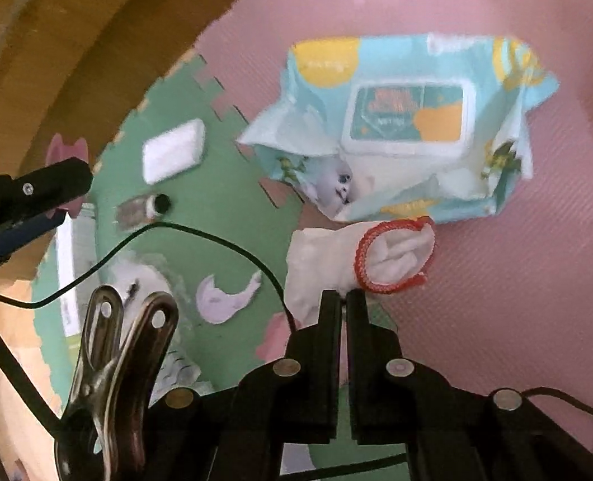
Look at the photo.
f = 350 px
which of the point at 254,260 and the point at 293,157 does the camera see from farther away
point at 254,260

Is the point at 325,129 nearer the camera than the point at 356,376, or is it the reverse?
point at 356,376

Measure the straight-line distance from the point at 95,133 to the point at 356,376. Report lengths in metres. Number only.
0.457

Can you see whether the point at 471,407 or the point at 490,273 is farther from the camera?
point at 490,273

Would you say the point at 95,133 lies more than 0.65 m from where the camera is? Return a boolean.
False

